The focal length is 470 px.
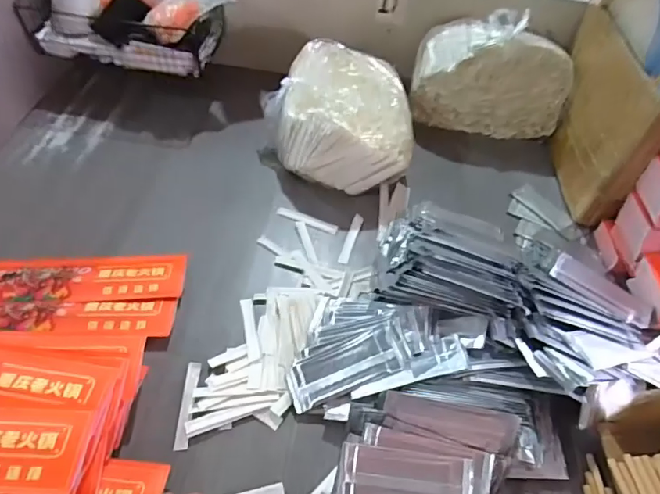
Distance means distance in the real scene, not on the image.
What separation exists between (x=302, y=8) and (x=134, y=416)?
656 millimetres

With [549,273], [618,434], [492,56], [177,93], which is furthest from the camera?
[177,93]

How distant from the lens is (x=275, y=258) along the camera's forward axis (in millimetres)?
626

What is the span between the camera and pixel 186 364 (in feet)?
1.696

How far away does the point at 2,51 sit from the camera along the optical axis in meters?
0.693

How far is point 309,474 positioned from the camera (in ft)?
1.505

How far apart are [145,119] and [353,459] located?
62.6 centimetres

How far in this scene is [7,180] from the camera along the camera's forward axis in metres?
0.676

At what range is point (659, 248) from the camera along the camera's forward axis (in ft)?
1.982

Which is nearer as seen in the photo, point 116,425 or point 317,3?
point 116,425

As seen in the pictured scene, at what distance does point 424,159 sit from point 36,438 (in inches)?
25.57

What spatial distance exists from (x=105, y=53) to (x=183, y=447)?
610mm

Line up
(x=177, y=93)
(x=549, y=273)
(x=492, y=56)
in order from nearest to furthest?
(x=549, y=273) < (x=492, y=56) < (x=177, y=93)

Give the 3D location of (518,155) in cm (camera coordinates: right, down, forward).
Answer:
(33.4, -16.0, 83.3)

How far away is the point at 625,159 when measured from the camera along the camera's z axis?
2.054 ft

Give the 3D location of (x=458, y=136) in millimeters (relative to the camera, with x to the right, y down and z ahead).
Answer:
(233, -199, 854)

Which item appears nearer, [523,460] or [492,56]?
[523,460]

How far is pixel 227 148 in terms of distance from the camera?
76.4 centimetres

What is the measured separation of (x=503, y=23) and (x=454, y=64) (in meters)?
0.104

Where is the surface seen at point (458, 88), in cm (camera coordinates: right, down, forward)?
(21.6, -26.4, 79.7)

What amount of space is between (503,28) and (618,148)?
0.871ft

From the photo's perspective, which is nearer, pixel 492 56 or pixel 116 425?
pixel 116 425

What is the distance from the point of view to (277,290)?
0.583m
